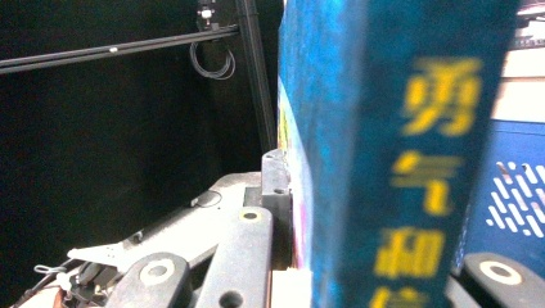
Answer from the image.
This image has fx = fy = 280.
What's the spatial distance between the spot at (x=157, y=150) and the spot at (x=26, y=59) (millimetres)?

633 mm

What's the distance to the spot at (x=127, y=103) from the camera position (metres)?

1.275 m

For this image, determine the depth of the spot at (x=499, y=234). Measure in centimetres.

32.6 cm

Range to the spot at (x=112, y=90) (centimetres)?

121.3 cm

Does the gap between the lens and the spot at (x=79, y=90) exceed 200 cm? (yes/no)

no

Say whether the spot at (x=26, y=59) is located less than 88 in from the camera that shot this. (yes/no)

yes

